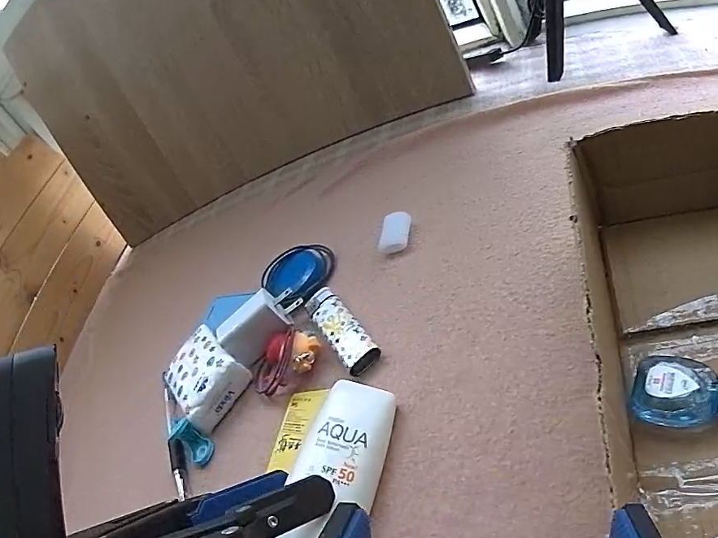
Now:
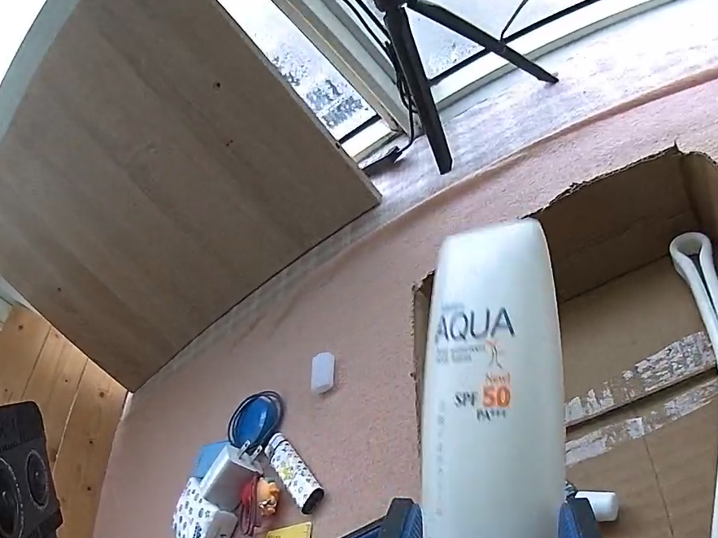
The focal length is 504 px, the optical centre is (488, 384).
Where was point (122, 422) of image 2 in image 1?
[114, 275]
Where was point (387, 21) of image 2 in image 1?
out of view
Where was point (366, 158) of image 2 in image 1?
[465, 51]
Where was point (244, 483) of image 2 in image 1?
[273, 335]
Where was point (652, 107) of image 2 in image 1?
out of view
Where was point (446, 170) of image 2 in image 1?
[555, 78]
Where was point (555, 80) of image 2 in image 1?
[675, 33]
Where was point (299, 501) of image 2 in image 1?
[347, 359]
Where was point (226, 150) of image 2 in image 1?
[329, 0]
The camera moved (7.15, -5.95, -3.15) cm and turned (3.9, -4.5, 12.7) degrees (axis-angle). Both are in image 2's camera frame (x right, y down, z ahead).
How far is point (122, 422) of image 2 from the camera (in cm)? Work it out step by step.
In image 1: (114, 275)
Lens distortion: too large to triangulate
Estimated depth ≈ 65.3 cm
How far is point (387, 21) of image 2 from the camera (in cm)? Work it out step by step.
In image 1: out of view, so can't triangulate
Estimated depth ≈ 35.2 cm
